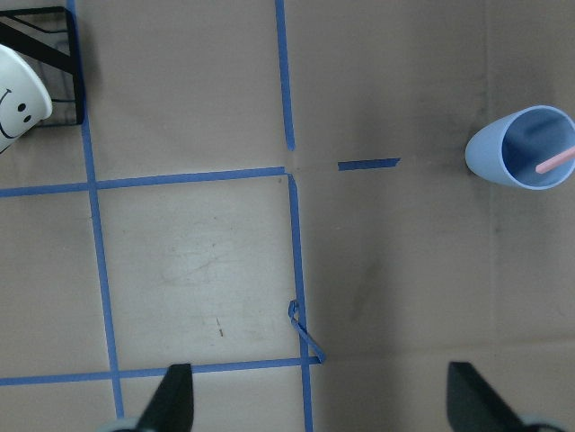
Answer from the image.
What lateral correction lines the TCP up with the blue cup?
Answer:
Just about 24.7 centimeters to the right.
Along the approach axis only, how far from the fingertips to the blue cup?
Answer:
33.4 centimeters ahead.
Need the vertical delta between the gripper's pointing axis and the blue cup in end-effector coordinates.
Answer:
The blue cup is 9.7 centimeters up.
